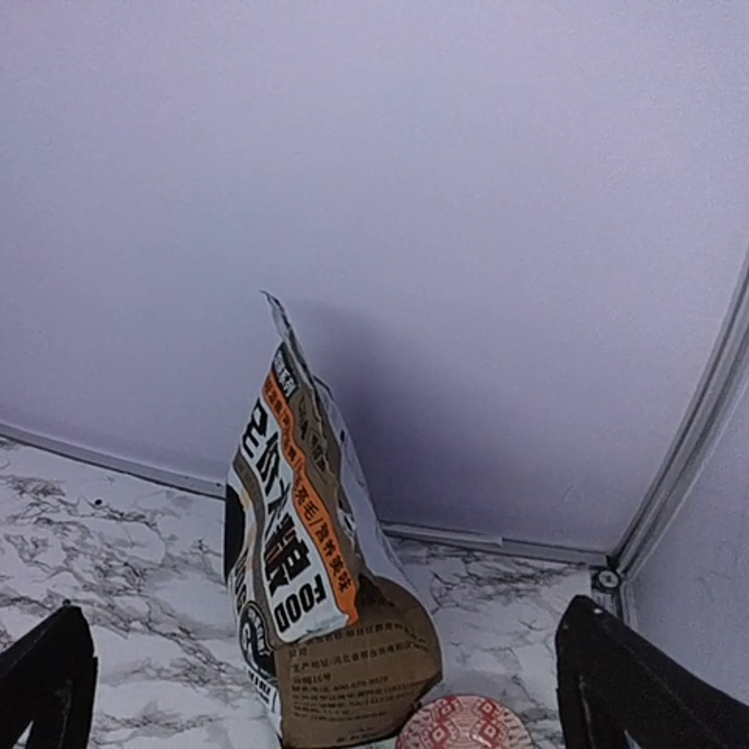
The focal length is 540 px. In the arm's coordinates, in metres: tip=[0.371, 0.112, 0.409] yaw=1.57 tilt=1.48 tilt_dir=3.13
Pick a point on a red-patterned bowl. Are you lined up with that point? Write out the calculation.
Red-patterned bowl: at (467, 721)
Where the gripper would land if lowered vertically: below the image
Gap right in the image ≈ 0.141 m
Gap up in the image ≈ 0.123 m
Image right, in the arm's axes = (cos(yaw), sin(yaw)) = (cos(1.57), sin(1.57)) = (0.001, 1.000)
Image up, in the arm's axes = (-sin(yaw), cos(yaw)) = (-1.000, 0.001)
Move = gap right · image right + gap up · image up = 0.141 · (0.001, 1.000) + 0.123 · (-1.000, 0.001) = (-0.123, 0.141) m
New position = tip + move = (0.371, 0.112) + (-0.123, 0.141) = (0.248, 0.253) m
Length of the move = √((-0.123)² + 0.141²) = 0.187 m
Lined up (within 0.02 m)? 0.187 ≥ 0.02, so no
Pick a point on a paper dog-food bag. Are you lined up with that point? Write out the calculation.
Paper dog-food bag: at (300, 576)
Where the gripper would land if lowered vertically: below the image
Gap right in the image ≈ -0.007 m
Gap up in the image ≈ 0.151 m
Image right, in the arm's axes = (cos(yaw), sin(yaw)) = (cos(1.57), sin(1.57)) = (0.001, 1.000)
Image up, in the arm's axes = (-sin(yaw), cos(yaw)) = (-1.000, 0.001)
Move = gap right · image right + gap up · image up = -0.007 · (0.001, 1.000) + 0.151 · (-1.000, 0.001) = (-0.151, -0.007) m
New position = tip + move = (0.371, 0.112) + (-0.151, -0.007) = (0.220, 0.105) m
Length of the move = √((-0.151)² + (-0.007)²) = 0.151 m
Lined up (within 0.02 m)? 0.151 ≥ 0.02, so no
